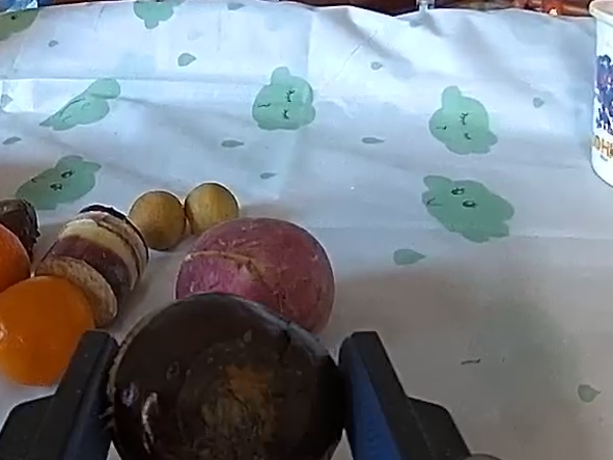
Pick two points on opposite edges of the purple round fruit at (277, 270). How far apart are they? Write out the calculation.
True span ≈ 4.8 cm
Opposite edges: (190, 249), (334, 285)
Apparent span = √((334 - 190)² + (285 - 249)²) = 148 px
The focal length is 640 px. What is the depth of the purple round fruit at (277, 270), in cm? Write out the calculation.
Depth = focal length × true span / apparent span = 640 × 4.8 / 148 = 20.8 cm
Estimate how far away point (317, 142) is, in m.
0.38
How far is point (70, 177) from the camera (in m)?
0.36
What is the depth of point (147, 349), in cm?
10.5
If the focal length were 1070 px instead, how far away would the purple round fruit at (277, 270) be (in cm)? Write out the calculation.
Depth = focal length × true span / apparent span = 1070 × 4.8 / 148 = 34.7 cm
